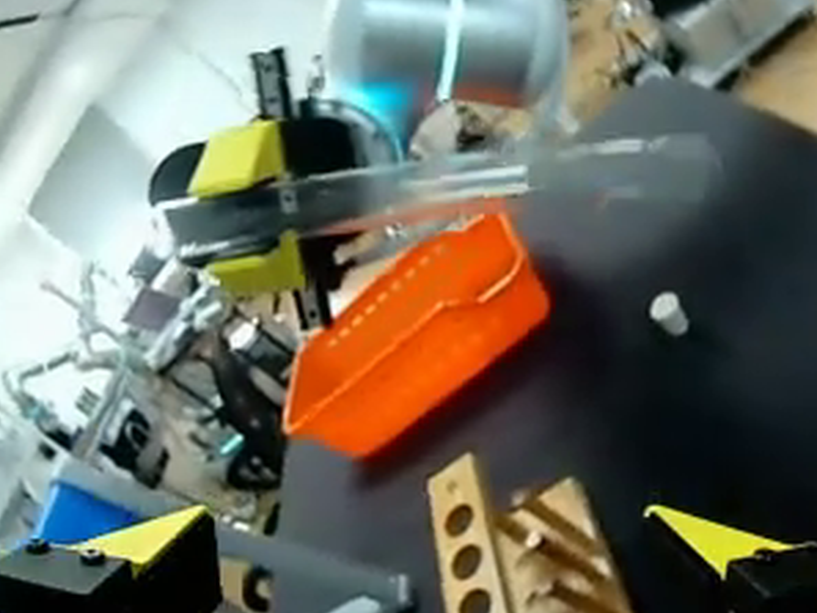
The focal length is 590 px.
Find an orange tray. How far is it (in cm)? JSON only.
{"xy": [411, 336], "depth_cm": 50.7}
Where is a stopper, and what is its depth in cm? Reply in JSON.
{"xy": [669, 317], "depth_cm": 38.8}
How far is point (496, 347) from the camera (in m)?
0.536
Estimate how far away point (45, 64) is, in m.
3.123
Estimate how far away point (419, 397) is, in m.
0.557
